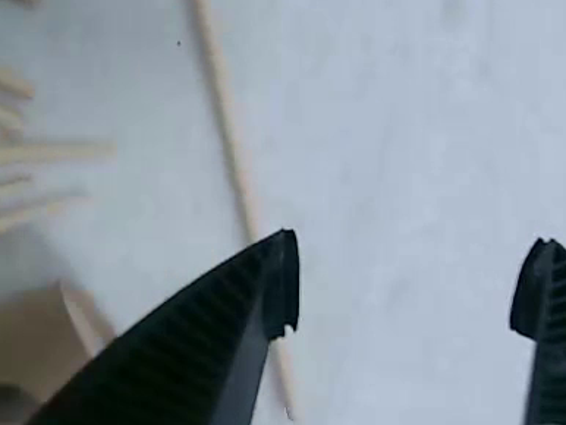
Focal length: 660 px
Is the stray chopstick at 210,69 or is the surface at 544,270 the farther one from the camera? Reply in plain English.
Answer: It would be the stray chopstick at 210,69.
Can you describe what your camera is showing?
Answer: I see my black gripper fingers open over a pale surface, with a long thin tan stick lying by the left finger and the tips of several more sticks at the left edge.
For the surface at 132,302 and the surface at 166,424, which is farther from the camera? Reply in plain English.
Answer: The surface at 132,302, by depth.
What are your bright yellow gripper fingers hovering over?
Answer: A pale surface, but the fingers are black.
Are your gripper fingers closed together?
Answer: No, they're apart.
